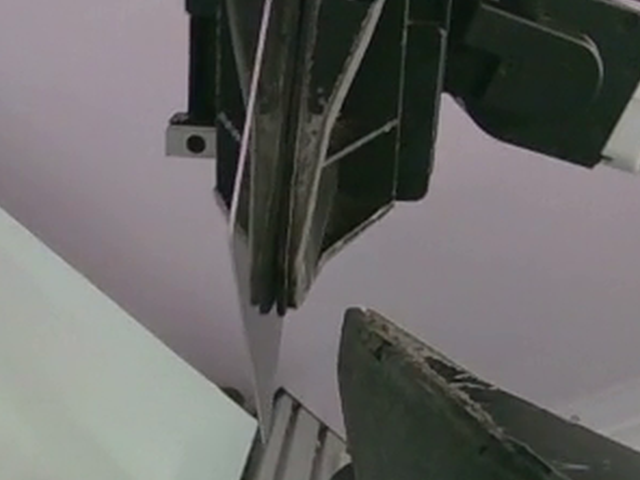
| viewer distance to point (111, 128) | 768 mm |
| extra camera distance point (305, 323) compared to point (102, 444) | 233 mm |
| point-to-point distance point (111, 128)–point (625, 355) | 454 mm |
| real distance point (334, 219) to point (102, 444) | 378 mm |
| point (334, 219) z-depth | 249 mm |
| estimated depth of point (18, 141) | 773 mm |
